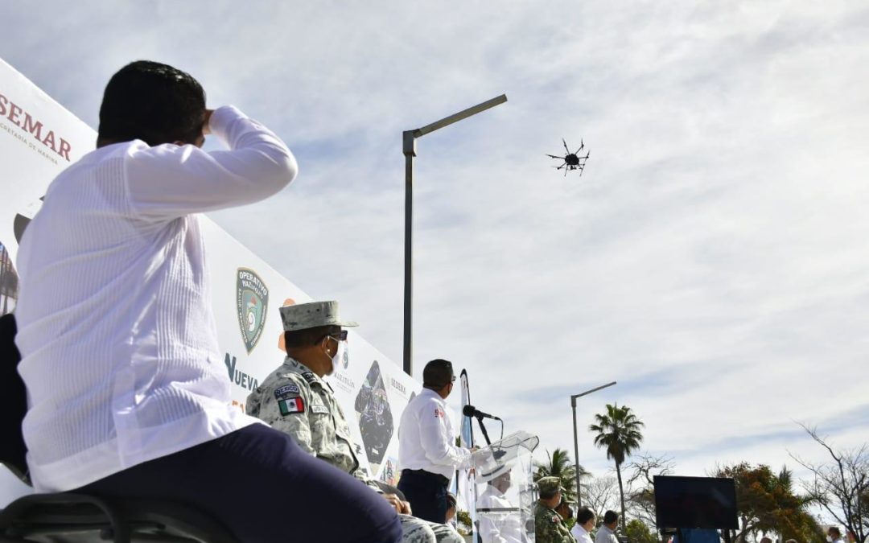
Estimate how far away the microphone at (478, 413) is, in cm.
671.9
